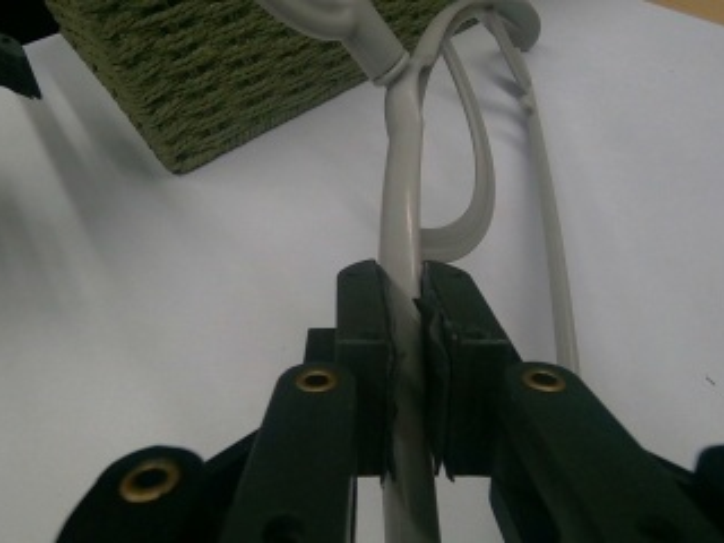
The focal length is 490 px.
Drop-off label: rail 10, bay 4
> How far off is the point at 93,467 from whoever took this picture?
Approximately 19.3 cm.
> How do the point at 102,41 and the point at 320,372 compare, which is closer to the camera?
I'd say the point at 320,372.
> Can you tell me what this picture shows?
A dark robotic gripper holds a light grey plastic hanger above a white surface, with a green woven basket behind it.
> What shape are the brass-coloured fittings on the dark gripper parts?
Round, like rings
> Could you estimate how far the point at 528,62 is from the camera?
It's about 32.3 cm away.
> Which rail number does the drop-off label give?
Rail 10
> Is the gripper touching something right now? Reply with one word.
Yes
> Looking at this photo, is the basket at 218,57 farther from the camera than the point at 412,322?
yep
